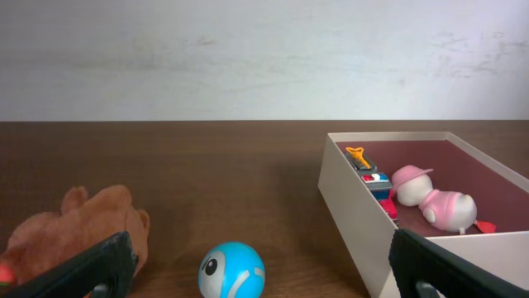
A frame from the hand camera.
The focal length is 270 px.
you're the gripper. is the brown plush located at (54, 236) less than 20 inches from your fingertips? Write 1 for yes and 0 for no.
1
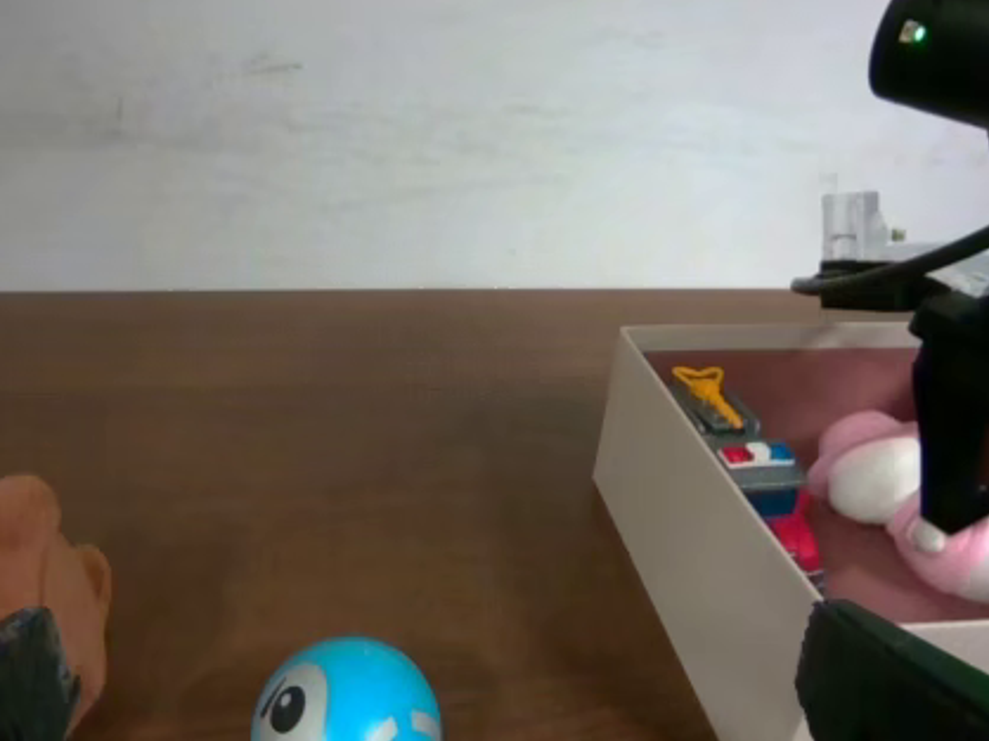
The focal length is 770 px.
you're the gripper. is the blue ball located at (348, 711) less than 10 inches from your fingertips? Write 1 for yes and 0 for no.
1
